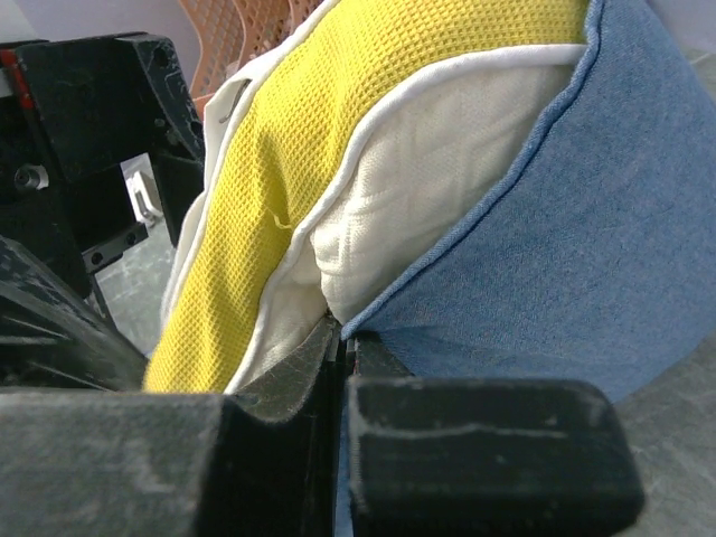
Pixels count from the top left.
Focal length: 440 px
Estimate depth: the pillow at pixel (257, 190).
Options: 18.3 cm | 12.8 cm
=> 12.8 cm
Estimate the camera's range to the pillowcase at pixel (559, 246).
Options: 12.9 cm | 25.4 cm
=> 12.9 cm
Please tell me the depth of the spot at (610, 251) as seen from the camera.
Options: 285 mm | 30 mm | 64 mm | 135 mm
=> 135 mm
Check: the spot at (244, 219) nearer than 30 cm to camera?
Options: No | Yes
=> Yes
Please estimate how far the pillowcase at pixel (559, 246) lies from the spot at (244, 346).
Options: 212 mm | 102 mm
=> 102 mm
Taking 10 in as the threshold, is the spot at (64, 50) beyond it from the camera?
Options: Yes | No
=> No
